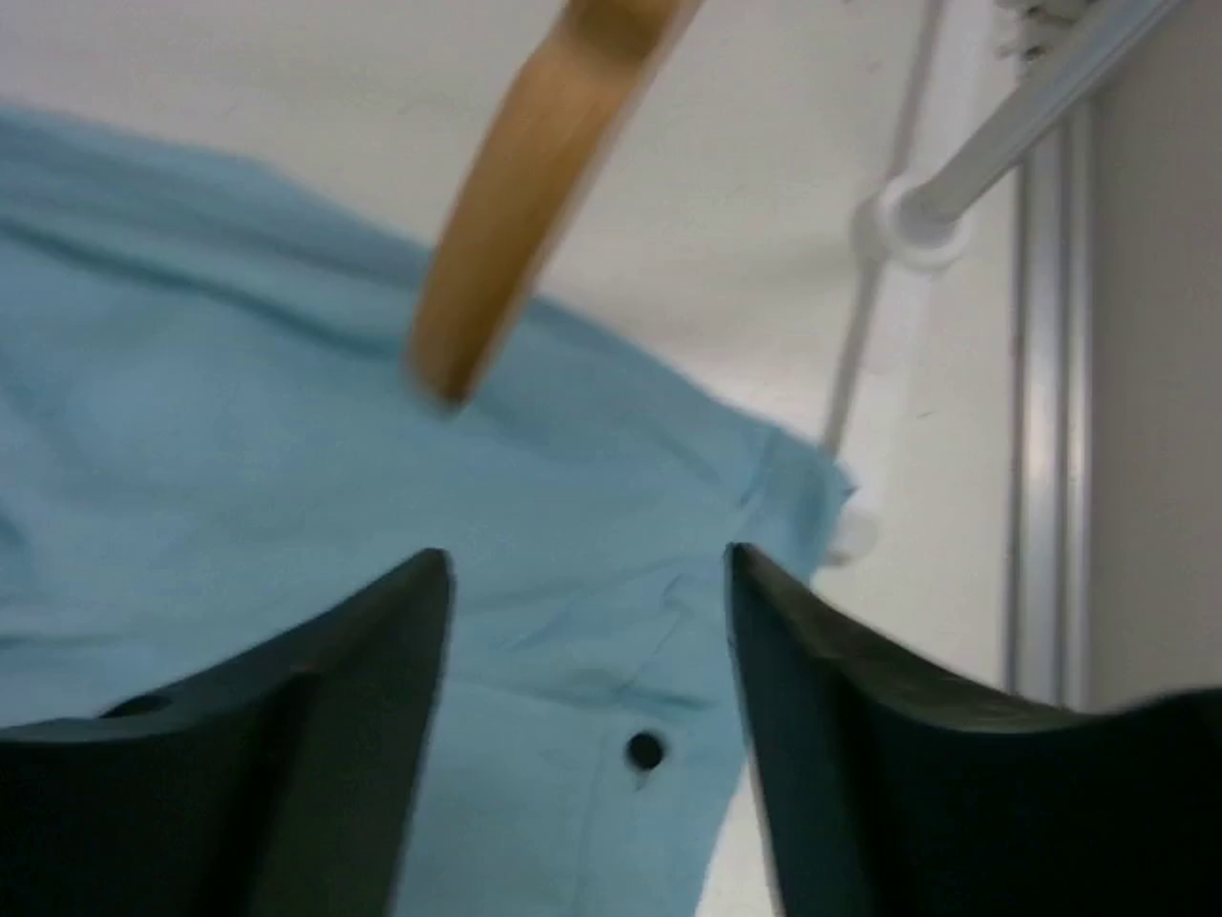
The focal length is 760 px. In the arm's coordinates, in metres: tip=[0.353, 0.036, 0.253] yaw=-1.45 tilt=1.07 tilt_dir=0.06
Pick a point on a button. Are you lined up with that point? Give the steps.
Button: pixel (648, 751)
Where the gripper would land if it went straight down: (550, 593)
Gap right in the image ≈ 0.047 m
Gap up in the image ≈ -0.075 m
Image right, in the arm's axes = (cos(yaw), sin(yaw)) = (cos(-1.45), sin(-1.45)) = (0.121, -0.993)
Image up, in the arm's axes = (-sin(yaw), cos(yaw)) = (0.993, 0.121)
Move = gap right × image right + gap up × image up = 0.047 × (0.121, -0.993) + (-0.075) × (0.993, 0.121) = (-0.069, -0.056) m
Goal = tip + move = (0.353, 0.036) + (-0.069, -0.056) = (0.284, -0.020) m
Length of the move = √((-0.069)² + (-0.056)²) = 0.089 m
Lined up (within 0.02 m)? 0.089 ≥ 0.02, so no
